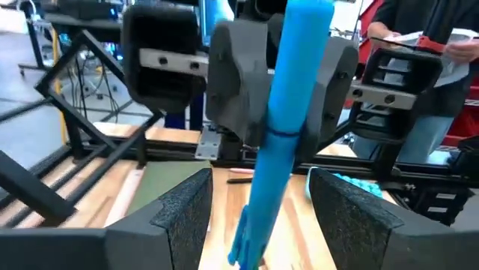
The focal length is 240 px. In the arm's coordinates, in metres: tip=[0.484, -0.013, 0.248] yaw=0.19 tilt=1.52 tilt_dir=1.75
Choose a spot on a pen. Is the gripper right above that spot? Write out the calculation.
Pen: at (288, 112)
Where the gripper would land: (263, 179)
Error right in the picture: about 0.002 m
Error up in the picture: about -0.019 m (measured parallel to the ground, though from here the point appears above the landing spot)
Picture right, in the arm's axes = (cos(yaw), sin(yaw)) = (cos(0.19), sin(0.19)) = (0.982, 0.189)
Picture up, in the arm's axes = (-sin(yaw), cos(yaw)) = (-0.189, 0.982)
Move = error right * picture right + error up * picture up = 0.002 * (0.982, 0.189) + (-0.019) * (-0.189, 0.982) = (0.006, -0.018) m
New position = tip + move = (0.484, -0.013) + (0.006, -0.018) = (0.490, -0.031) m
Length of the move = sqrt(0.006^2 + (-0.018)^2) = 0.019 m
Lined up (within 0.02 m)? 0.019 < 0.02, so yes
